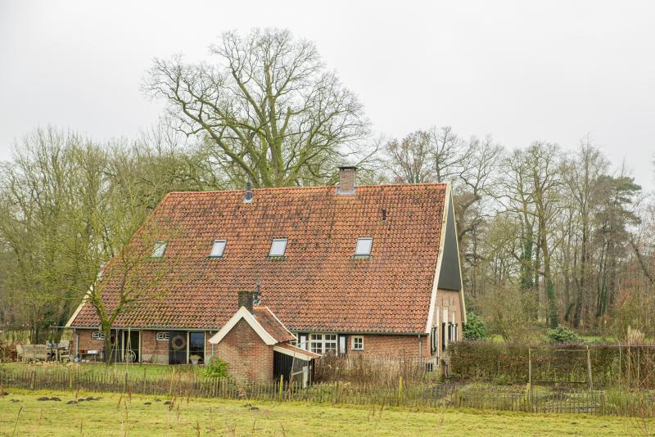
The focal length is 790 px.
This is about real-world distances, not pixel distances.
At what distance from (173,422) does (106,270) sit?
608 inches

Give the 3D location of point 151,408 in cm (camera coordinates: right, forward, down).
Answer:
(-429, 1922, 465)

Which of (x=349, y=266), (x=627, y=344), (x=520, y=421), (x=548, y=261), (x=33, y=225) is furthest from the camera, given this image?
(x=548, y=261)

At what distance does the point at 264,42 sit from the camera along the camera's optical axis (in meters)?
40.5

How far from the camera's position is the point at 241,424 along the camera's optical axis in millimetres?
16875

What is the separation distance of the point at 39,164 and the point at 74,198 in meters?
3.45

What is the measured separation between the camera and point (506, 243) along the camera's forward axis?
45.2 m

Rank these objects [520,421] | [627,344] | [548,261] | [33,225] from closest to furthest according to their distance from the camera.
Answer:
[520,421], [627,344], [33,225], [548,261]

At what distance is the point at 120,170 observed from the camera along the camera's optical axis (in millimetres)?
38844

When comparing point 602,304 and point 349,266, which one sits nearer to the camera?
point 349,266

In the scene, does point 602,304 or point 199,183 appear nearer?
point 199,183

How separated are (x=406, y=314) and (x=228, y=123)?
1803 centimetres

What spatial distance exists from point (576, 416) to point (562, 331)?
18234 mm

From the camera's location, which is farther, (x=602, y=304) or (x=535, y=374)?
(x=602, y=304)

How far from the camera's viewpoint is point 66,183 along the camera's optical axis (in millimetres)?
37219

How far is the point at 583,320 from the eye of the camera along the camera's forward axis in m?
49.9

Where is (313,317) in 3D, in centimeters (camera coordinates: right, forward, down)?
(-47, 2755, 348)

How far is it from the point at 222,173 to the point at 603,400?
2756 cm

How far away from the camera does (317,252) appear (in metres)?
30.0

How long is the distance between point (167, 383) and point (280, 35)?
77.0 ft

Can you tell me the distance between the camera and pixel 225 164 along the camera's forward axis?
4191 cm

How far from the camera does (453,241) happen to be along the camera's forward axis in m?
31.6

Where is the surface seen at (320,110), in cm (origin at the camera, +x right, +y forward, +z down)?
(-36, 4084, -563)
